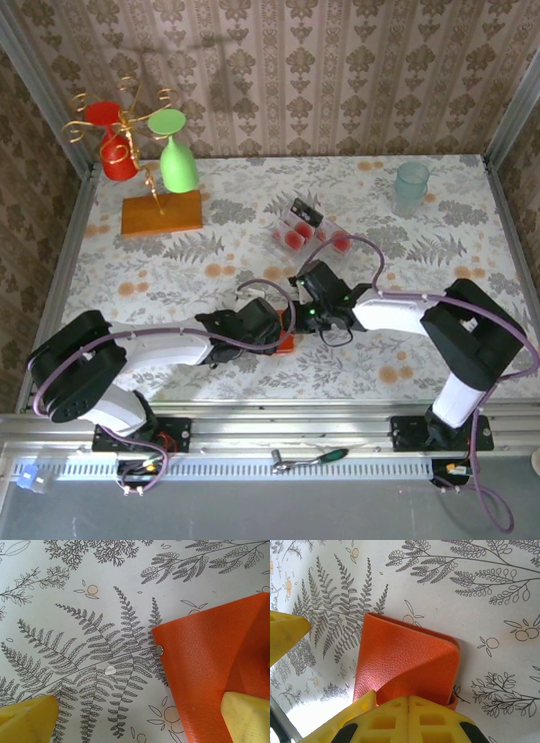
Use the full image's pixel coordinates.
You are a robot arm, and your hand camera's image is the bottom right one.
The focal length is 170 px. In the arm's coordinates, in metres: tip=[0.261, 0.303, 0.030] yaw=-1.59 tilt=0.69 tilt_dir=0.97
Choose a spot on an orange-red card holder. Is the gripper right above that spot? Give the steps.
Orange-red card holder: at (405, 662)
Where the gripper would land: (424, 693)
Error right in the image ≈ -0.006 m
Error up in the image ≈ 0.022 m
Image right, in the arm's axes = (cos(yaw), sin(yaw)) = (cos(-1.59), sin(-1.59)) = (-0.019, -1.000)
Image up, in the arm's axes = (-sin(yaw), cos(yaw)) = (1.000, -0.019)
Move = error right · image right + error up · image up = -0.006 · (-0.019, -1.000) + 0.022 · (1.000, -0.019) = (0.022, 0.006) m
Goal = tip + move = (0.261, 0.303) + (0.022, 0.006) = (0.283, 0.309) m
Length of the move = √(0.022² + 0.006²) = 0.023 m
Lined up (within 0.02 m)? 0.023 ≥ 0.02, so no
